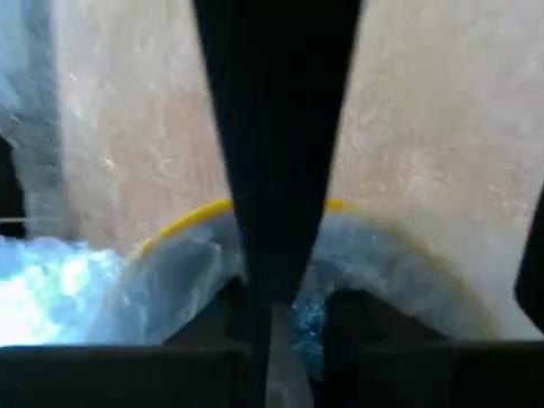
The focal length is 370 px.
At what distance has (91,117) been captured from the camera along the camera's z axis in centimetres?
18.3

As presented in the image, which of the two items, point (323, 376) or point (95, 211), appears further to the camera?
point (95, 211)

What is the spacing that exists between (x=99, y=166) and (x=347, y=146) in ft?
0.405

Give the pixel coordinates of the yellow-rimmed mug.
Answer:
[228, 215]

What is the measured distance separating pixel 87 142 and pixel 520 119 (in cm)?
20.4

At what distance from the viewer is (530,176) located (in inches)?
6.49

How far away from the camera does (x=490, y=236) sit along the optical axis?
0.165 meters

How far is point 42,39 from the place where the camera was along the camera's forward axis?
186 millimetres

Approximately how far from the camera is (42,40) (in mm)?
186

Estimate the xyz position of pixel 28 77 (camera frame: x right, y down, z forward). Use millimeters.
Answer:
(-129, -67, 186)

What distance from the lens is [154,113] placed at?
0.590ft

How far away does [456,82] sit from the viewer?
0.171 metres

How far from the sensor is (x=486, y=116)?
6.63 inches

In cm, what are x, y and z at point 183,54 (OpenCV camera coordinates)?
(-4.4, -7.3, 17.9)

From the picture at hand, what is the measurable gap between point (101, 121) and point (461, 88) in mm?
174

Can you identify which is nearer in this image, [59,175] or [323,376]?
[323,376]
